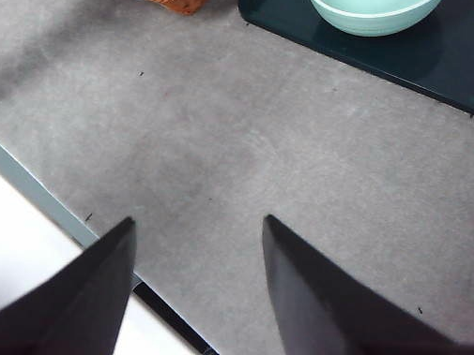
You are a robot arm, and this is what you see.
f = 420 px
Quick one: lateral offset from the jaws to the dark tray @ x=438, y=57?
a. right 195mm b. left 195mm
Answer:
a
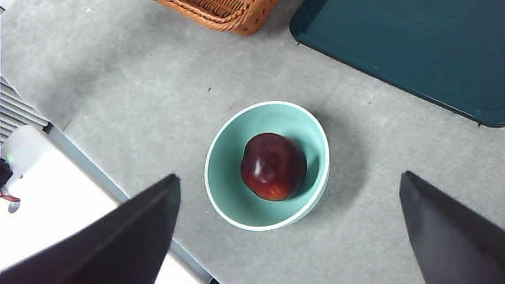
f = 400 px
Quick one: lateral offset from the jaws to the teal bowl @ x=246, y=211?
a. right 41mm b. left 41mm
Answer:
b
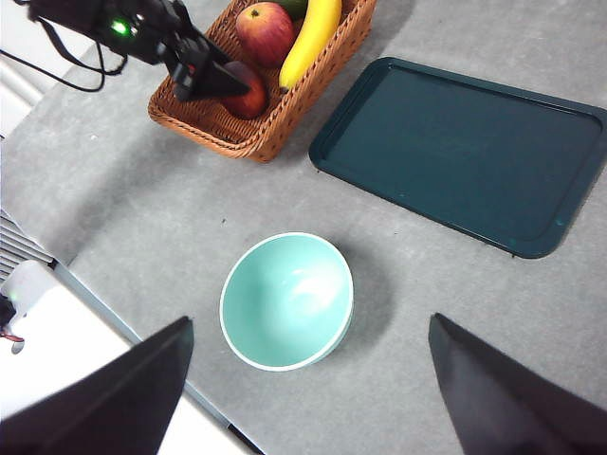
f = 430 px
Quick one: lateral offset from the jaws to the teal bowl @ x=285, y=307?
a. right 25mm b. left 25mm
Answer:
b
